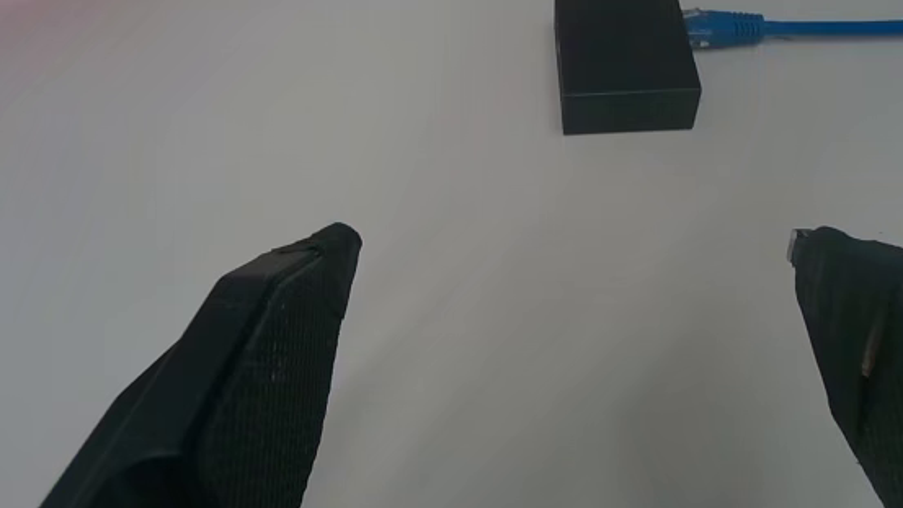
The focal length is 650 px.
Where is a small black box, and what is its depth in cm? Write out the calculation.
Location: (629, 79)
Edges: (559, 62), (691, 55)
Size in pixels = √((691 − 559)² + (62 − 55)²) = 132 px
Physical size ≈ 4.3 cm
Distance = focal length × physical size / size in pixels = 650 × 4.3 / 132 = 21.2 cm
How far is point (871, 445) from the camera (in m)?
0.08
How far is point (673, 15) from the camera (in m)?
0.22
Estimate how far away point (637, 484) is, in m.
0.12
